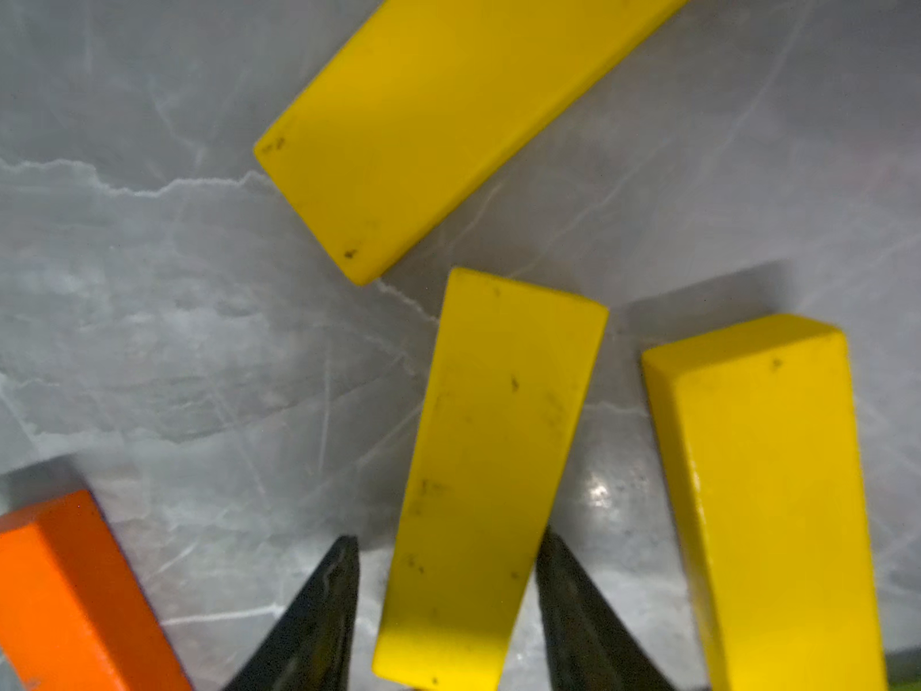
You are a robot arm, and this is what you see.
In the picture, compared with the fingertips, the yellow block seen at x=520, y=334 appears higher.
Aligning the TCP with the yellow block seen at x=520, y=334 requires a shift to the right.
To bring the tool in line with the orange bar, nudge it left.
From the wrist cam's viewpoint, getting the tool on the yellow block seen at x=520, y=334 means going up.
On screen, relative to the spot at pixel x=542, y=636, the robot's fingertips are higher.
